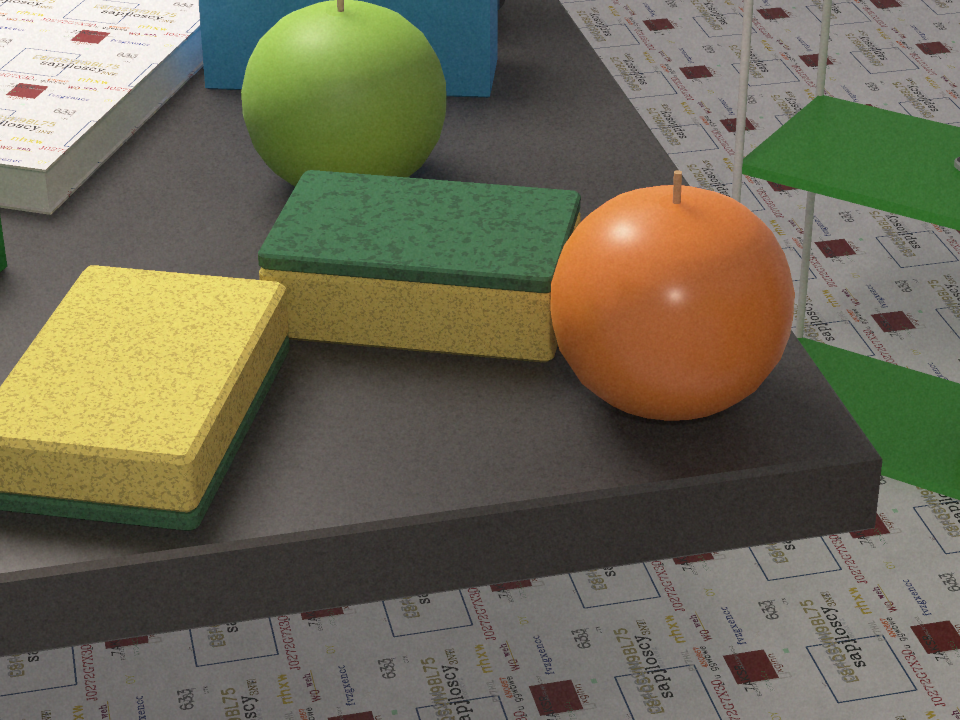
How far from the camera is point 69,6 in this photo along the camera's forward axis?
92.0 centimetres

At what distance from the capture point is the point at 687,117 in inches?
110.03

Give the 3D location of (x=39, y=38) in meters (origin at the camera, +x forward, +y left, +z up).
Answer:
(0.890, 0.185, 0.135)

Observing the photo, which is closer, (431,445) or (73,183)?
(431,445)

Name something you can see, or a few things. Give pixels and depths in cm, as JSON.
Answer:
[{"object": "sponge", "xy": [420, 263], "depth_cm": 69.2}]

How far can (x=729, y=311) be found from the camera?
2.066ft

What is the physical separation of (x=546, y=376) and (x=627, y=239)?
7.4 centimetres

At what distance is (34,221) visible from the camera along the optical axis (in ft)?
2.589

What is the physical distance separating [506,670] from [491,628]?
0.059 meters

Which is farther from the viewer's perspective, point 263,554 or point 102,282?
point 102,282

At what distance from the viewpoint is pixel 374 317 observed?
702 millimetres

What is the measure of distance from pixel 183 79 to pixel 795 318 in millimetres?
1527

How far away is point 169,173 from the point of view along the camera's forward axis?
0.823m

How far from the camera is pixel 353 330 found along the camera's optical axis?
2.317 ft

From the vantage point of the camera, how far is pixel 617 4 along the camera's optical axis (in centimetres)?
313.1

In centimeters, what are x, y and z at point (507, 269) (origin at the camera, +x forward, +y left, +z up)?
(68.8, -0.9, 2.9)

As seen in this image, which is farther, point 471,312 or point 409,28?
point 409,28

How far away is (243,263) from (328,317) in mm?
68
